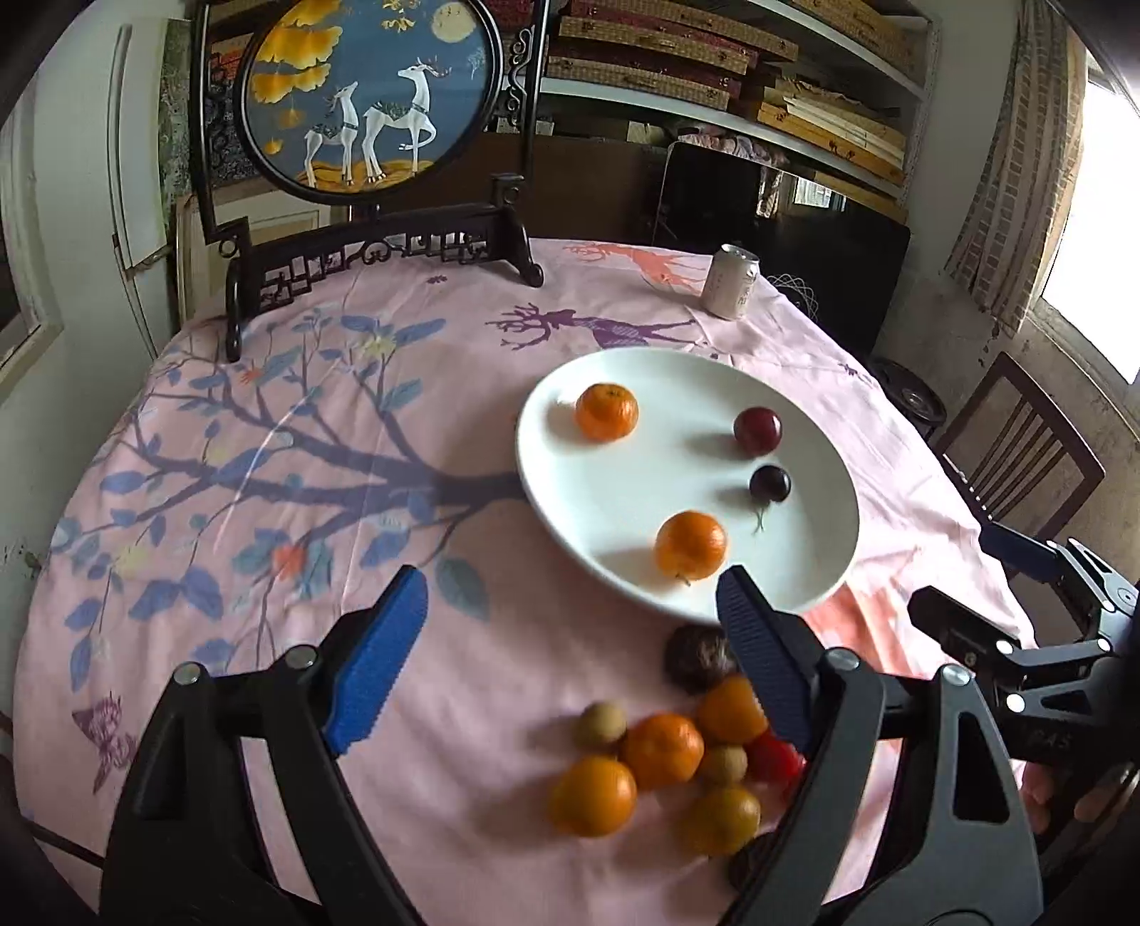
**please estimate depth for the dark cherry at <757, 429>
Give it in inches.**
Roughly 12.3in from the viewpoint.

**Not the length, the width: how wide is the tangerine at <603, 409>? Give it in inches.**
1.8in or so.

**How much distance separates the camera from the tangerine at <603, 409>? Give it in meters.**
0.303m from the camera.

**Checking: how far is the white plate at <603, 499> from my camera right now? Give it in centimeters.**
It's 28.4cm away.

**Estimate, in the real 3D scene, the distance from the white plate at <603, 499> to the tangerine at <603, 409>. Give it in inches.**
~2.5in

